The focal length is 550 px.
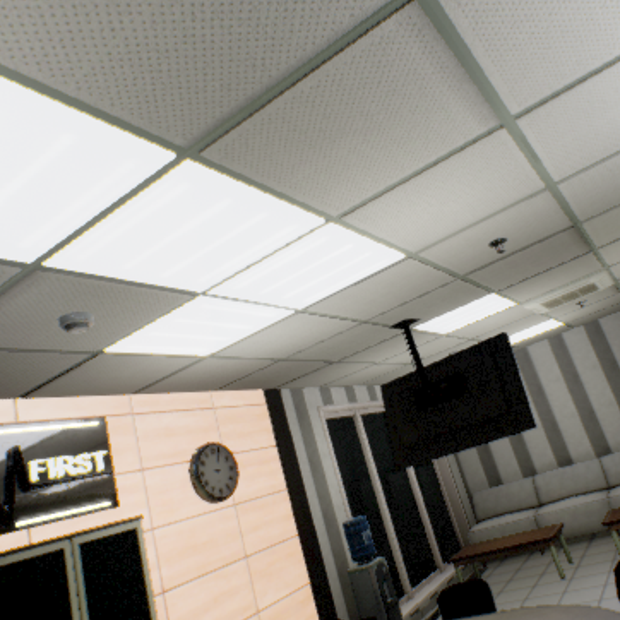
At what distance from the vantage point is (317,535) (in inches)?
255

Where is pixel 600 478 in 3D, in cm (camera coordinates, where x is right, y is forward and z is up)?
(487, 874, -281)

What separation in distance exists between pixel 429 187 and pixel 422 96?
30.9 inches

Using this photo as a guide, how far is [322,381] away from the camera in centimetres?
728

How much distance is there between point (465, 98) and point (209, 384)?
13.8ft

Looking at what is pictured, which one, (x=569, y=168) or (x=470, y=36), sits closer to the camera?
(x=470, y=36)

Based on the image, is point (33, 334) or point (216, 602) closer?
point (33, 334)

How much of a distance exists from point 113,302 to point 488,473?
873 cm

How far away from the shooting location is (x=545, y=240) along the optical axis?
418cm

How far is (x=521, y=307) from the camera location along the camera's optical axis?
20.9 ft

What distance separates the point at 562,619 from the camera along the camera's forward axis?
137 inches

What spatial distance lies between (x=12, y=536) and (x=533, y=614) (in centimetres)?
364

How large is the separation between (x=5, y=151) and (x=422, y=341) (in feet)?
17.8

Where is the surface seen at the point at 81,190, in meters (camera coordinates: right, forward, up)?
(-0.84, 2.15, 0.45)

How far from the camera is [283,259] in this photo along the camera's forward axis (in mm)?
3221

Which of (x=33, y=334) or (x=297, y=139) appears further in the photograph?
(x=33, y=334)

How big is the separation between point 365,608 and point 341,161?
563 centimetres

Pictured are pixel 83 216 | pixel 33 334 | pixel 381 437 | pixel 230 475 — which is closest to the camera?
pixel 83 216

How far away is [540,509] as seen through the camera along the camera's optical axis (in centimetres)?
892

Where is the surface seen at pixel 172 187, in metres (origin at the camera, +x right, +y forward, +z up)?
(-0.54, 2.27, 0.50)

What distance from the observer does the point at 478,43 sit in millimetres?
1868

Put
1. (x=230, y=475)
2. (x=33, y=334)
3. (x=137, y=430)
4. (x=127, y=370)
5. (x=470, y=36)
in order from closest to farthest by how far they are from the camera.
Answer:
(x=470, y=36) < (x=33, y=334) < (x=127, y=370) < (x=137, y=430) < (x=230, y=475)

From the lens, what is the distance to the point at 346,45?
1756 millimetres
